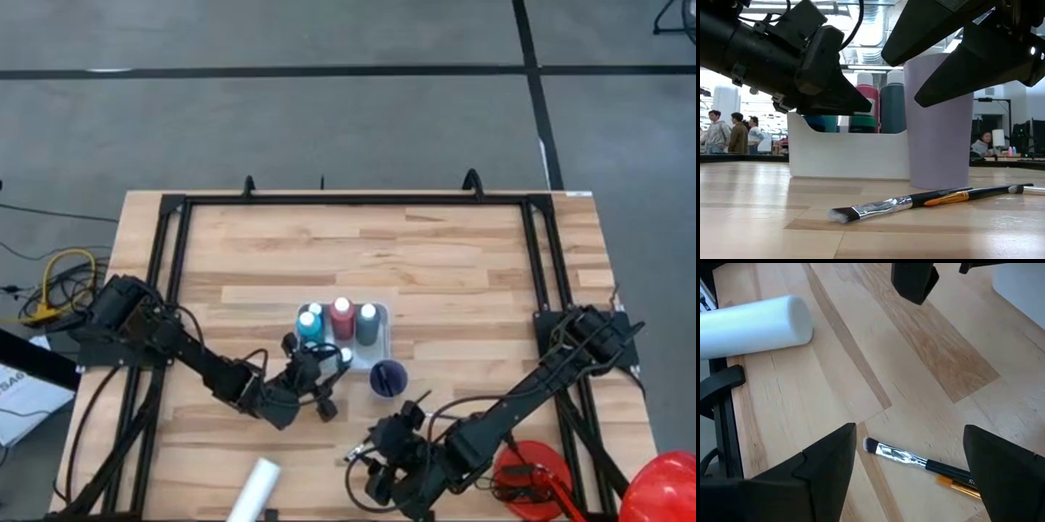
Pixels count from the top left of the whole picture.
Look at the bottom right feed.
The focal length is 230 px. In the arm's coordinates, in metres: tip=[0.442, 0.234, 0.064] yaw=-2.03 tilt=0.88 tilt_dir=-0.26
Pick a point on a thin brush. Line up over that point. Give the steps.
Thin brush: pixel (920, 463)
Spot straight below the gripper: (925, 464)
Error right in the picture ~ -0.004 m
Error up in the picture ~ 0.000 m
Picture right, in the arm's axes = (cos(yaw), sin(yaw)) = (cos(-2.03), sin(-2.03)) = (-0.443, -0.896)
Picture up, in the arm's axes = (-sin(yaw), cos(yaw)) = (0.896, -0.443)
Move = error right * picture right + error up * picture up = -0.004 * (-0.443, -0.896) + 0.000 * (0.896, -0.443) = (0.002, 0.004) m
New position = tip + move = (0.442, 0.234) + (0.002, 0.004) = (0.444, 0.238) m
Distance to move = sqrt(0.002**2 + 0.004**2) = 0.004 m
Lined up before moving (within 0.02 m)? 0.004 < 0.02, so yes
